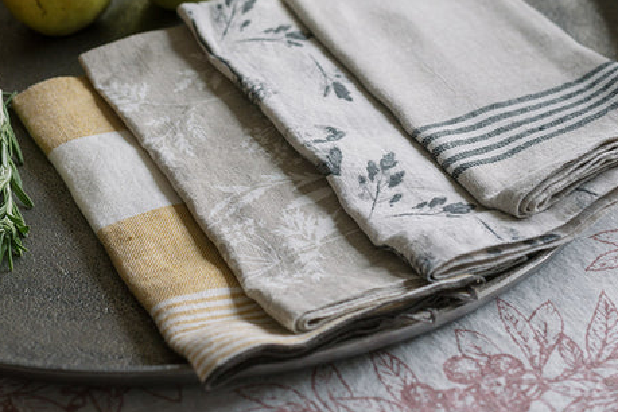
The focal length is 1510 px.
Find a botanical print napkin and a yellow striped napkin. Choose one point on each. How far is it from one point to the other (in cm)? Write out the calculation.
Botanical print napkin: at (377, 146), depth ~ 77.7 cm
Yellow striped napkin: at (155, 238), depth ~ 74.5 cm
Difference across the image ~ 11.9 cm
Depth difference = 77.7 - 74.5 = 3.2 cm
Distance = sqrt(difference across the image**2 + depth difference**2) = sqrt(11.9**2 + 3.2**2) = 12.3 cm
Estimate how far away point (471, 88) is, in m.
0.809
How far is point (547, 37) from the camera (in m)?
0.842
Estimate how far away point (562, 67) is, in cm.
82.3
